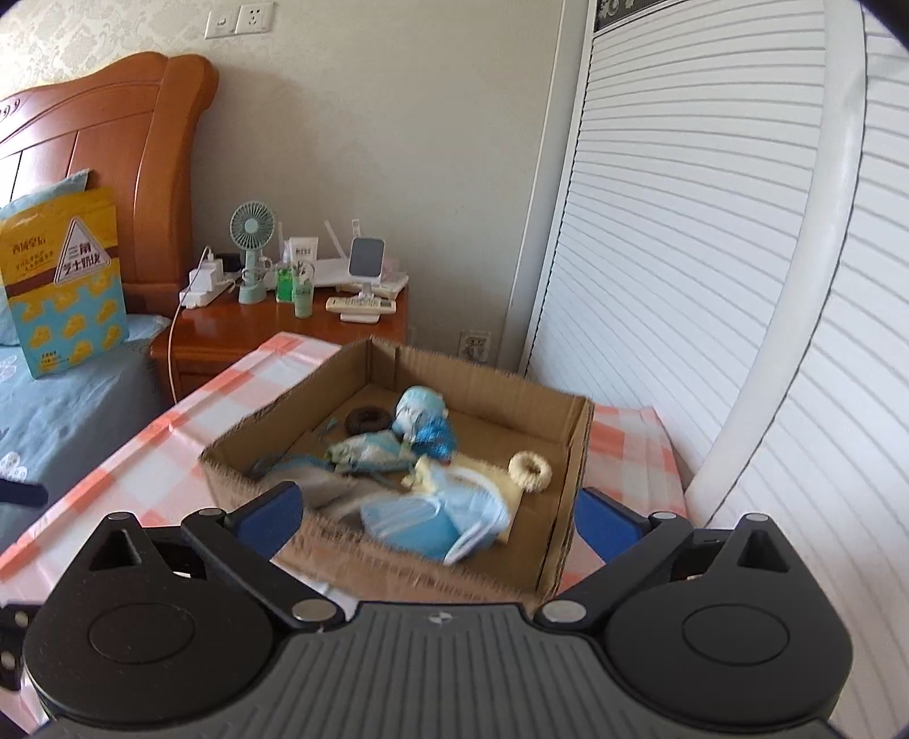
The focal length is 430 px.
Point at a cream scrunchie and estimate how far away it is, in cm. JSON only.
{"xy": [532, 473], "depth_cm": 37.7}
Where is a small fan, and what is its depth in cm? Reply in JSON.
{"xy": [254, 219], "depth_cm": 74.9}
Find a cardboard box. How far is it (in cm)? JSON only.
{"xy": [500, 414], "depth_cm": 44.6}
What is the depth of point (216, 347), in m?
0.655
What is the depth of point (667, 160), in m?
0.487
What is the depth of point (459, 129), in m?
0.845
